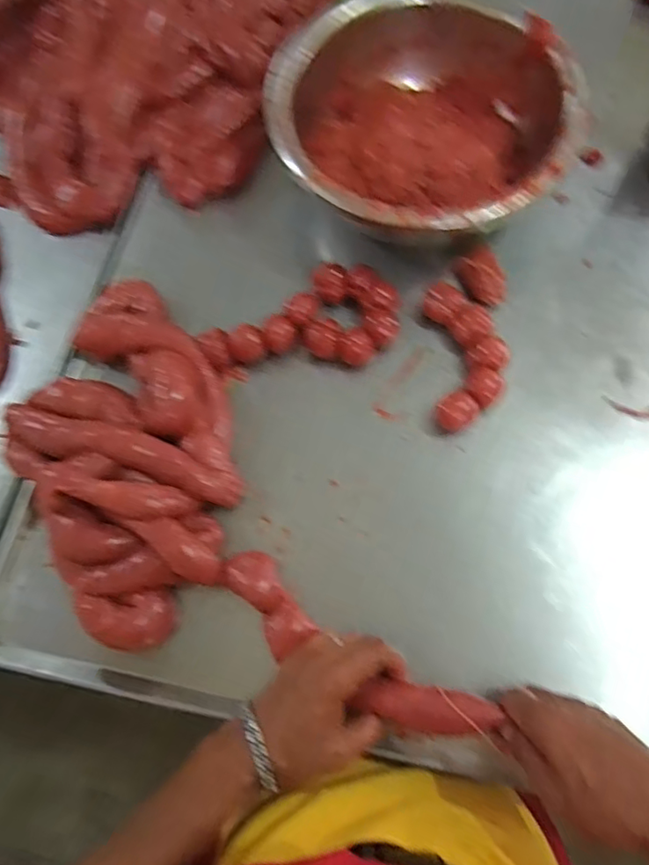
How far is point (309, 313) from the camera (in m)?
0.52
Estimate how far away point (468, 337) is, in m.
0.53
